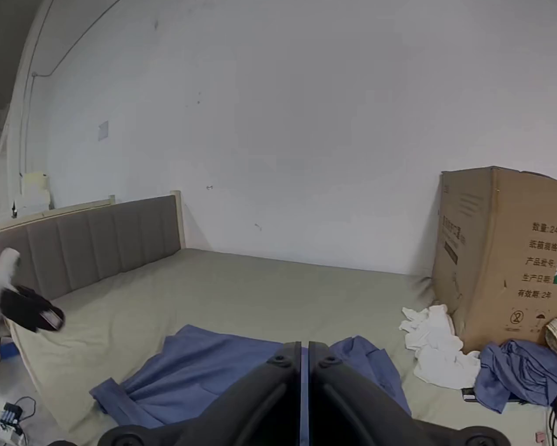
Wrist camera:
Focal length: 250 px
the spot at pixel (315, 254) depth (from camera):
126 cm
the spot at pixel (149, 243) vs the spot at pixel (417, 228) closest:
the spot at pixel (417, 228)
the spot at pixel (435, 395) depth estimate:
37 cm
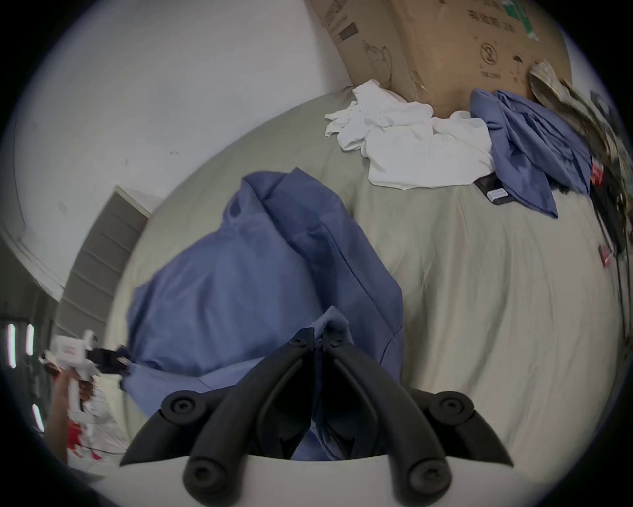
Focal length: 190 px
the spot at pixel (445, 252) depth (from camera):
14 cm
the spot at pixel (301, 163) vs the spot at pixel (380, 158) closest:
the spot at pixel (380, 158)
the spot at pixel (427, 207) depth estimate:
16 cm
